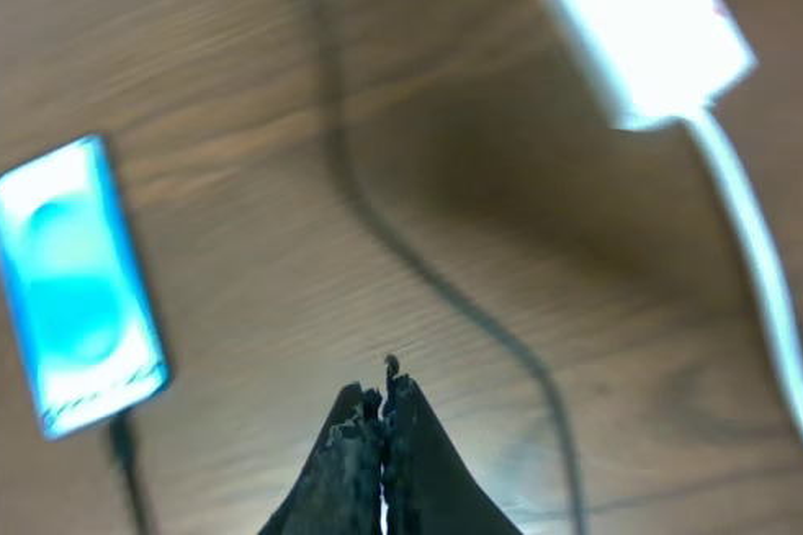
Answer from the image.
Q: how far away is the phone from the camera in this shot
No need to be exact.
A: 29 cm.
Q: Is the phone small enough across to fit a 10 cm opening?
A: Yes.
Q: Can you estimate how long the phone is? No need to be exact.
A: 16 cm.
